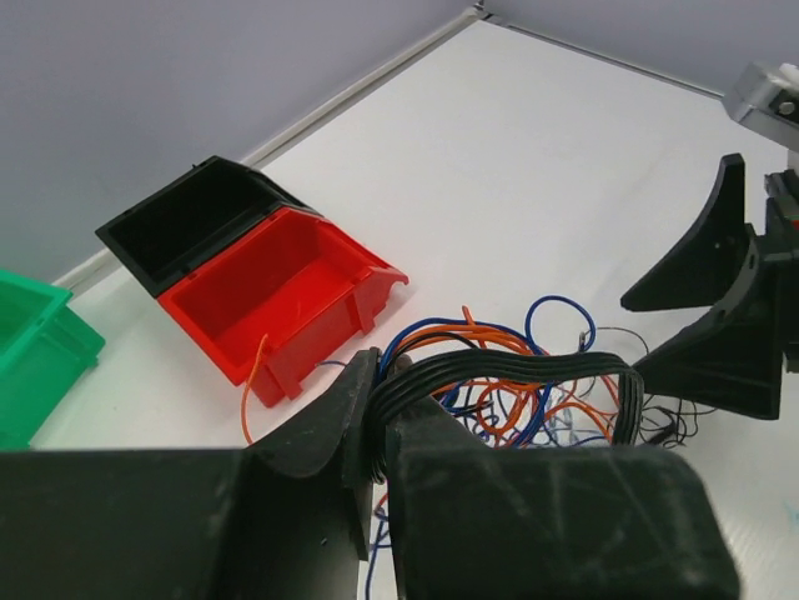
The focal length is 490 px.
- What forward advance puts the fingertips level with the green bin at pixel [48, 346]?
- approximately 15.4 cm
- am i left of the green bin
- no
